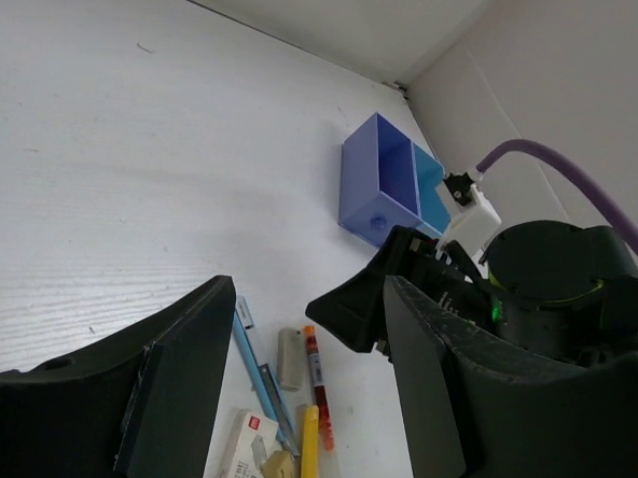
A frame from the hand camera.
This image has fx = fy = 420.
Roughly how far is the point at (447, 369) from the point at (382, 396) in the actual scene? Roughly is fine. Around 39 cm.
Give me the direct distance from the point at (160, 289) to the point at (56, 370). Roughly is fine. Around 28 cm.
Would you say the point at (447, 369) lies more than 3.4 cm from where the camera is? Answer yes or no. Yes.
